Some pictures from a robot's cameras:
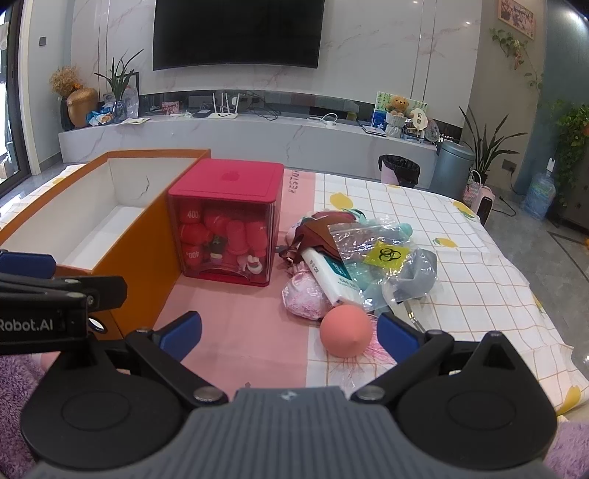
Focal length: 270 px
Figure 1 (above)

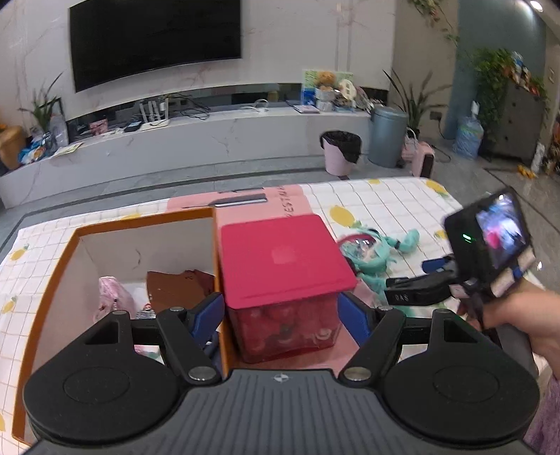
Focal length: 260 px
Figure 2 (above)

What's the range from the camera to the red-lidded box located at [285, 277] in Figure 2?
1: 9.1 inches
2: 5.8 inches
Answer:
1
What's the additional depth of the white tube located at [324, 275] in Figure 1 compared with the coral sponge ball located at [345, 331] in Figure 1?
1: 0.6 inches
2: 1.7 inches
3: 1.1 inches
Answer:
2
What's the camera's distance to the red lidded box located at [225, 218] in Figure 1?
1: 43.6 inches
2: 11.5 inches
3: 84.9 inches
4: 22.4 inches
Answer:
2
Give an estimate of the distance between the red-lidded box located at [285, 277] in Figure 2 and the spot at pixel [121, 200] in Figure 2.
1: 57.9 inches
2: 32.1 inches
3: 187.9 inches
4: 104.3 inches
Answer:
1
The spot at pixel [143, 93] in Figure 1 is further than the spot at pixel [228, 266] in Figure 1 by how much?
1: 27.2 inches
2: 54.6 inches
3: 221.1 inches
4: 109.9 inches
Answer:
2
